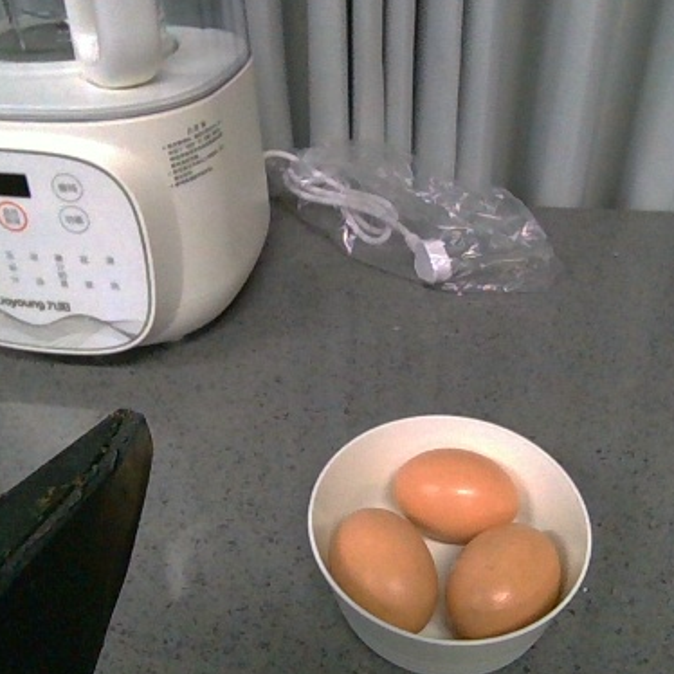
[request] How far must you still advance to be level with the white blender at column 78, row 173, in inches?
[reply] Approx. 11 in.
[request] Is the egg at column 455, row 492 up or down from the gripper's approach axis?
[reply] To aim directly at the egg at column 455, row 492, the end effector must shift, in its own frame, down.
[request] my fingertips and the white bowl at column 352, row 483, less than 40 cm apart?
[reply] Yes
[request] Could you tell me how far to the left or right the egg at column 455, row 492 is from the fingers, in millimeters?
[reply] Close to 29 mm to the right.
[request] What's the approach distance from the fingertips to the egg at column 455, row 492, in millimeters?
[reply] Approx. 153 mm.
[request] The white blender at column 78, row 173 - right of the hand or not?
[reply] No
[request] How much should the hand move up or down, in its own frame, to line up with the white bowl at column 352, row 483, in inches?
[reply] The gripper's vertical error to the white bowl at column 352, row 483, expressed in its own frame, is 7 in down.
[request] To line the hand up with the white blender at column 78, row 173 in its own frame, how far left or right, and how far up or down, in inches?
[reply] It's 6 in to the left and 3 in down in the gripper's frame.
